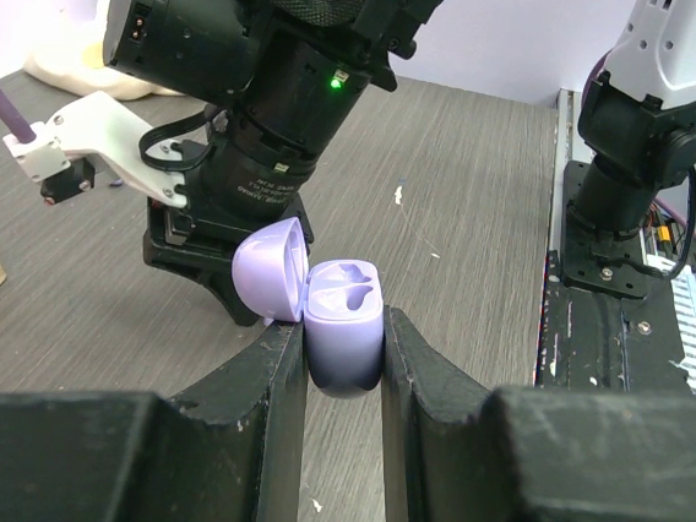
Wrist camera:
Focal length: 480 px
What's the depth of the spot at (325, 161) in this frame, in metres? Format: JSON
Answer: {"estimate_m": 0.529}
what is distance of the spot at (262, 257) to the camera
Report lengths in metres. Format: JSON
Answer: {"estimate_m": 0.114}
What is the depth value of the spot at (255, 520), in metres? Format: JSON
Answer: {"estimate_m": 0.070}
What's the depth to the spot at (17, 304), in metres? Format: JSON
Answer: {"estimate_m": 0.364}
